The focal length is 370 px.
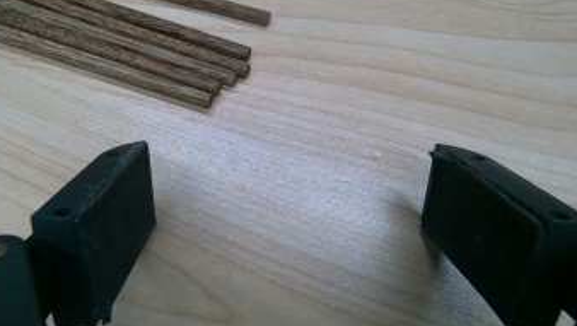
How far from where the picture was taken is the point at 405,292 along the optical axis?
0.321ft

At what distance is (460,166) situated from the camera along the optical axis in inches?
3.15

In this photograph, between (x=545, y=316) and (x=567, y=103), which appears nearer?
(x=545, y=316)

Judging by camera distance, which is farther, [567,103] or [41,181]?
[567,103]

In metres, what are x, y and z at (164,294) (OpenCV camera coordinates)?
(-0.031, 0.033, 0.092)

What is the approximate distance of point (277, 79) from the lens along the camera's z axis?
12.4 centimetres

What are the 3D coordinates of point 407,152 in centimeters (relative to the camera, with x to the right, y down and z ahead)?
(3.6, -0.3, 11.6)

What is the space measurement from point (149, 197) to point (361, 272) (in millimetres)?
57

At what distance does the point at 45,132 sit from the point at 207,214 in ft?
0.192

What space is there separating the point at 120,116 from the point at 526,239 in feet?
0.355

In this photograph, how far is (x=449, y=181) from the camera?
0.084m

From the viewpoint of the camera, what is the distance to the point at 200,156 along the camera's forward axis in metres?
0.110

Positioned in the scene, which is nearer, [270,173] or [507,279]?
[507,279]

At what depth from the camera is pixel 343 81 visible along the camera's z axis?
0.126 meters

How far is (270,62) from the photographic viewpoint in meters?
0.127

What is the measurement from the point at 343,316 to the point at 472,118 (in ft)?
0.245

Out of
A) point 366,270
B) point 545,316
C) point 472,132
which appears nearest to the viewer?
point 545,316

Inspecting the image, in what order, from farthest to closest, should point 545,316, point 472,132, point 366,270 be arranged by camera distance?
point 472,132, point 366,270, point 545,316

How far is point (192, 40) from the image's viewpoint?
0.125m

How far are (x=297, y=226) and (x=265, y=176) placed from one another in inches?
0.68

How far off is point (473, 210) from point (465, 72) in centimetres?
7.2

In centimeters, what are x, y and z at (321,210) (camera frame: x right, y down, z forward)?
(0.9, 1.3, 10.5)

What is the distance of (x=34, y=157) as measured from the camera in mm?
105
